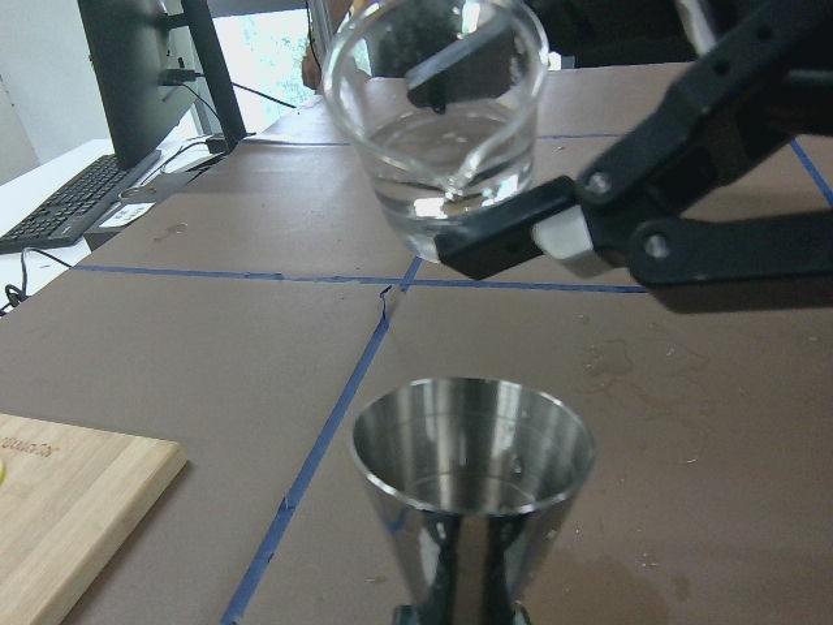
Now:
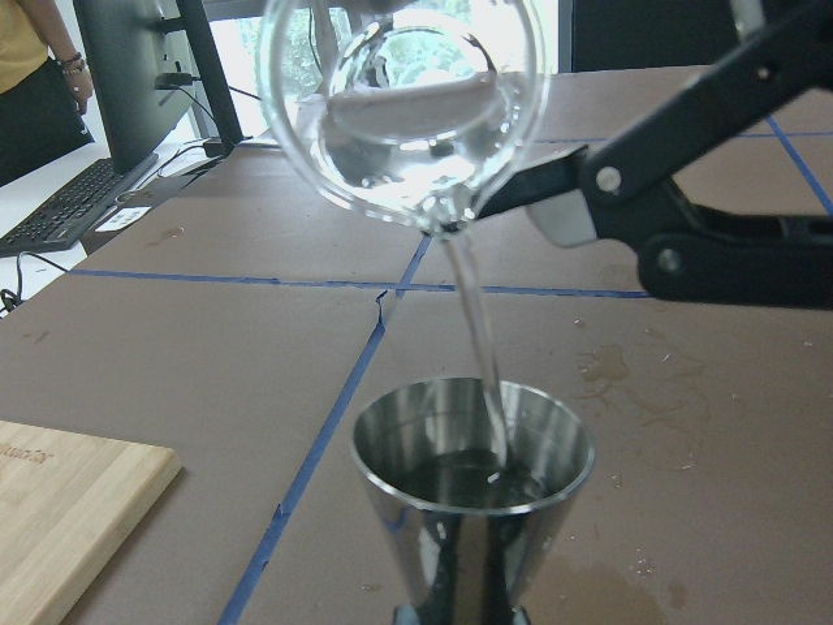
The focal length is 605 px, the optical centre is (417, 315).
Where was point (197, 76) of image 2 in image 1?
[200, 72]
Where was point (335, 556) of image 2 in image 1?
[340, 549]
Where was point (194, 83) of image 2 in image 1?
[197, 79]
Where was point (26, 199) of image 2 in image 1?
[28, 197]
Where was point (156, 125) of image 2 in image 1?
[160, 122]
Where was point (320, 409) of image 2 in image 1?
[325, 403]
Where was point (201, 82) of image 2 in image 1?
[204, 78]
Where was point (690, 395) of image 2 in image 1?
[694, 389]
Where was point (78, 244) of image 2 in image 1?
[82, 240]
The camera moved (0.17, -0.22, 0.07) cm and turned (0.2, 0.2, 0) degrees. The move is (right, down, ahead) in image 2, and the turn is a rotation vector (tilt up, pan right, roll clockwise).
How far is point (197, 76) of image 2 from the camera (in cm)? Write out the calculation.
In image 1: (200, 72)
Lens distortion: small
Corrected for the turn = (200, 72) rotated by (-0.2, -0.2, 0) degrees = (198, 74)
Disparity in y = 74 - 76 = -2 px, too small to triangulate
Depth ≈ 108.1 cm
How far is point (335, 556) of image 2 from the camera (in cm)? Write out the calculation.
In image 1: (340, 549)
Lens distortion: small
Corrected for the turn = (340, 549) rotated by (-0.2, -0.2, 0) degrees = (338, 552)
Disparity in y = 552 - 556 = -4 px, too small to triangulate
Depth ≈ 33.7 cm
